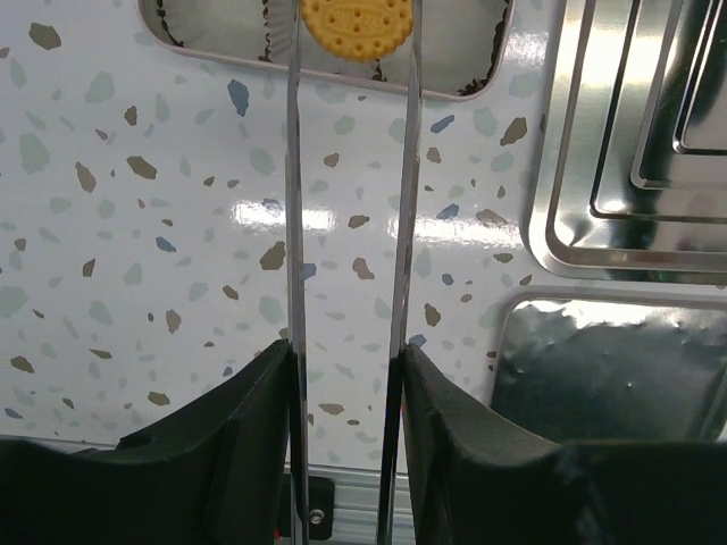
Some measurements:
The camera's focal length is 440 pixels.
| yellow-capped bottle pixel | not visible |
| the shiny rectangular lid @ <613, 363> lateral offset relative to the gripper (millimeters; use signs: + is right) | 197 |
| lateral correction for the steel tray @ <592, 233> | right |
